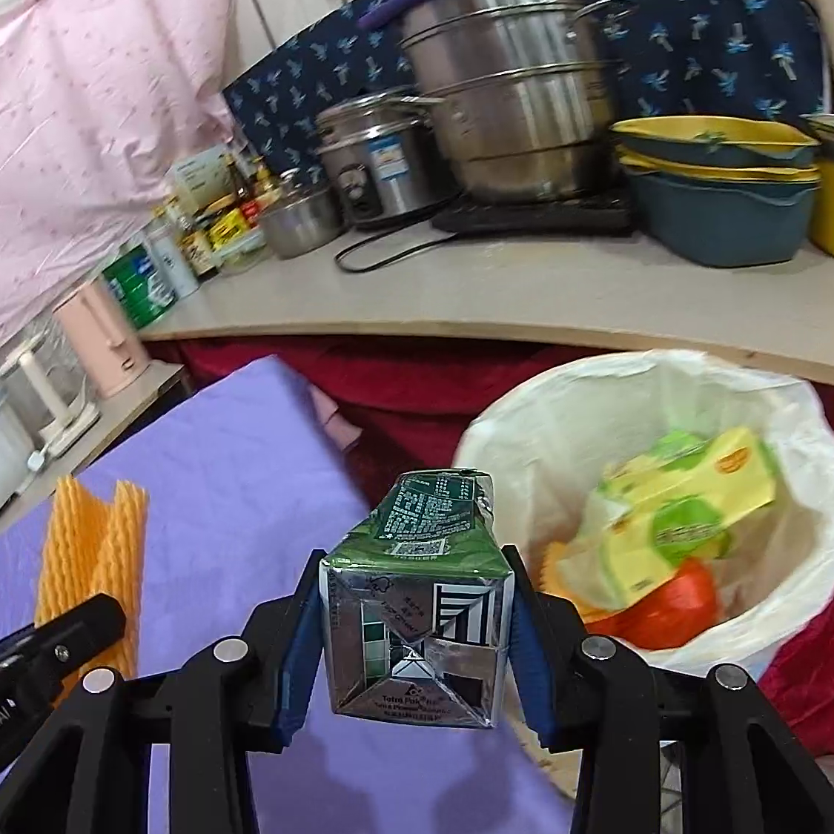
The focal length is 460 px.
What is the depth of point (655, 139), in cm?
30.5
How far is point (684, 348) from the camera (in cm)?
30.2
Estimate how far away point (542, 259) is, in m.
0.476
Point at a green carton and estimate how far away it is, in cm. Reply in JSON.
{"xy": [417, 640], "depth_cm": 9.6}
